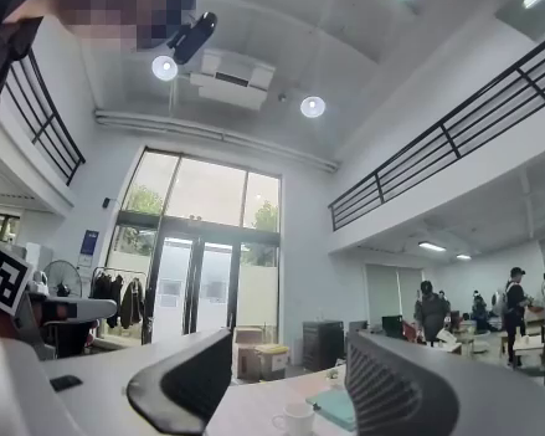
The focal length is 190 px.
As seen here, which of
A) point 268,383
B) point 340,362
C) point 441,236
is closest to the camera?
point 268,383

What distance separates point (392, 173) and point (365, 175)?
0.704 meters

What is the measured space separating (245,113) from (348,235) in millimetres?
3936

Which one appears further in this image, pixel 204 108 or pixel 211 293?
pixel 204 108

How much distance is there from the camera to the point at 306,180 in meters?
4.825

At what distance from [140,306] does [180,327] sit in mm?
788

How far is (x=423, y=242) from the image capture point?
10.321 ft

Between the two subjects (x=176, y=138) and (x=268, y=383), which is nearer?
(x=268, y=383)

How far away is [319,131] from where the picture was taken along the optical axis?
505.2 cm

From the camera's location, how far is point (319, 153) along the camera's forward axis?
5120 mm

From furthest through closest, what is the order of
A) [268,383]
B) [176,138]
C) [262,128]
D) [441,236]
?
[262,128] → [176,138] → [441,236] → [268,383]

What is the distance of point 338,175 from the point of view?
470.0cm

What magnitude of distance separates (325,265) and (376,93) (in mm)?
4006

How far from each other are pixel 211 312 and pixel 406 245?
4557mm

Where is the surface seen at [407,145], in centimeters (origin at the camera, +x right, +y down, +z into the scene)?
(221.0, -127.0, 263.5)

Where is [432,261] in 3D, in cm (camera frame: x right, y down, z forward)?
(563.5, 137.8, 516.3)

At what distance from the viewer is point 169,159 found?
4153 mm

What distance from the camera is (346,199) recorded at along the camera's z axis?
13.482 feet

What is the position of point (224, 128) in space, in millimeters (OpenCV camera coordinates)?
(-1190, -2202, 4428)

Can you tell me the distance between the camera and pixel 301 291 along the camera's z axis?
358.2cm

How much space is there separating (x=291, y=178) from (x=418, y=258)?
5.159 meters

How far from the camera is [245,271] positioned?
3.667 metres

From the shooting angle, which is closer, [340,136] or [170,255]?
[170,255]
